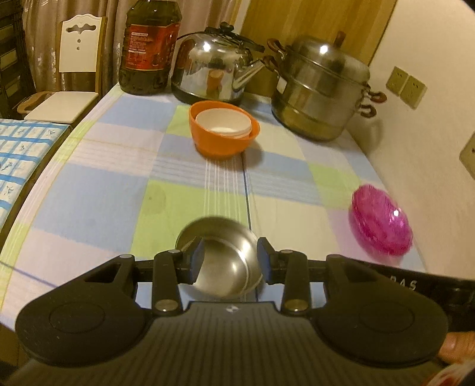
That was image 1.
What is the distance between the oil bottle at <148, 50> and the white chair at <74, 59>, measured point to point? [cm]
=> 107.7 cm.
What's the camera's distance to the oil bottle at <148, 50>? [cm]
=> 46.7 cm.
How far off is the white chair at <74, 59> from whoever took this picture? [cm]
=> 99.1 cm.
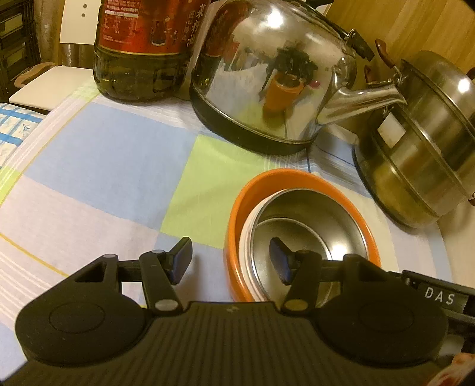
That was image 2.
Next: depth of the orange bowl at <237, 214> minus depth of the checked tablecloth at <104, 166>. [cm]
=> -6.8 cm.
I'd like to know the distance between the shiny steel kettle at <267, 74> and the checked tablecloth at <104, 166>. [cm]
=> 21.0 cm.
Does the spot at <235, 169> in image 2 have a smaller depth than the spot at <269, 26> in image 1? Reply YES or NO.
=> YES.
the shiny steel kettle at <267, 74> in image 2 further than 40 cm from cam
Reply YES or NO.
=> NO.
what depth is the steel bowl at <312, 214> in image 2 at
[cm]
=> 18.5 cm.
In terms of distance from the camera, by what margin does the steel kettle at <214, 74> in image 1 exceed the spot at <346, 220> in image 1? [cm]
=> 10.9 cm.
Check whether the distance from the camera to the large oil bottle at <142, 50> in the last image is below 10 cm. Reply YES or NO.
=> NO.
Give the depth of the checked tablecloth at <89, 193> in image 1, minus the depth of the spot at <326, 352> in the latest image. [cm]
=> 26.9 cm.
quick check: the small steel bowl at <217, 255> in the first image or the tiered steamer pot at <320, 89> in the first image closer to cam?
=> The small steel bowl.
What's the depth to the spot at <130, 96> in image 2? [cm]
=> 27.0 cm.
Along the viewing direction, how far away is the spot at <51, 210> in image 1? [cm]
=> 26.2 cm.
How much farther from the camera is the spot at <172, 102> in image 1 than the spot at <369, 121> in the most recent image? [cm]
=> 23.1 cm.
